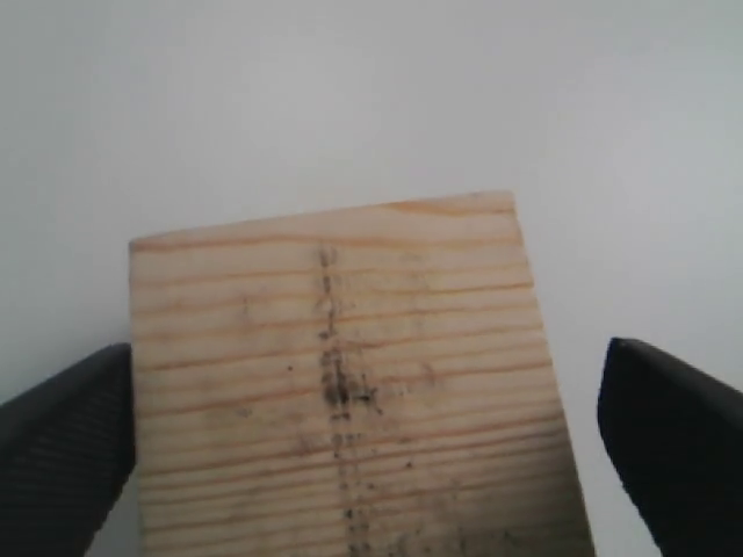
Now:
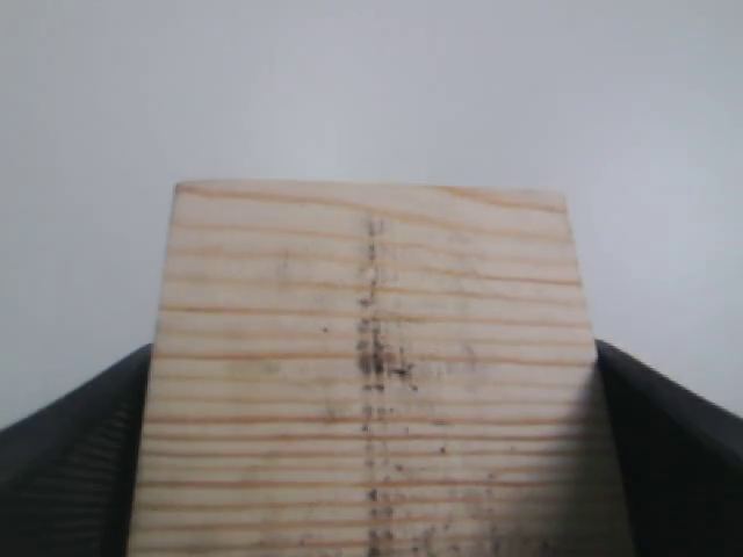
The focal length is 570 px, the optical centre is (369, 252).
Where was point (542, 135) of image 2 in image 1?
[623, 32]
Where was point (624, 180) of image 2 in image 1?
[737, 107]
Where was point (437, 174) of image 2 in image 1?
[465, 83]
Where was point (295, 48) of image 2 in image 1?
out of view
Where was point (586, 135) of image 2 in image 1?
[687, 37]
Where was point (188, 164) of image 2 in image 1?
[89, 44]
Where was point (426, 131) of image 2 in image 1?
[453, 17]
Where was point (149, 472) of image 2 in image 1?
moved
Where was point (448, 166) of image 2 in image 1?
[482, 72]
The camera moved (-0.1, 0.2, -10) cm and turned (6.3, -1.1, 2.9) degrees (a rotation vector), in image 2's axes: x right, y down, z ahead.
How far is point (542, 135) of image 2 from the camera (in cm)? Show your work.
Match in image 1: (623, 32)
Lens distortion: small
Without the rotation = (623, 32) rotated by (-6.3, 1.1, -2.9) degrees = (617, 88)
Parallax in x = 617 − 542 = 75 px
Pixels from centre = 617 − 369 = 248 px
Depth = (focal length × move right − pixels from centre × move ahead) / parallax = (570 × (-0.1) − 248 × (-10)) / 75 = (-57 − (-2480)) / 75 = 2423 / 75 = 32.3 cm
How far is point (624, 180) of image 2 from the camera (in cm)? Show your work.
Match in image 1: (737, 107)
Lens distortion: small
Without the rotation = (737, 107) rotated by (-6.3, 1.1, -2.9) degrees = (738, 152)
Parallax in x = 738 − 624 = 114 px
Pixels from centre = 738 − 369 = 369 px
Depth = (focal length × move right − pixels from centre × move ahead) / parallax = (570 × (-0.1) − 369 × (-10)) / 114 = (-57 − (-3690)) / 114 = 3633 / 114 = 31.9 cm
